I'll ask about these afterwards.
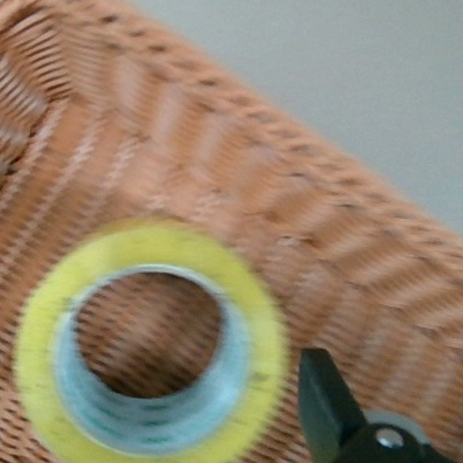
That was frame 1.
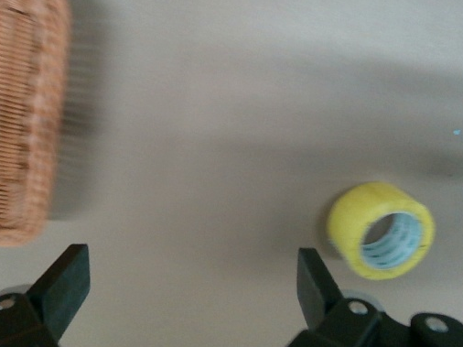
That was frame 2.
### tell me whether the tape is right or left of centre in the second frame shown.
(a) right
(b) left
(a) right

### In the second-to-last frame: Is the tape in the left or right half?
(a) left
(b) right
(a) left

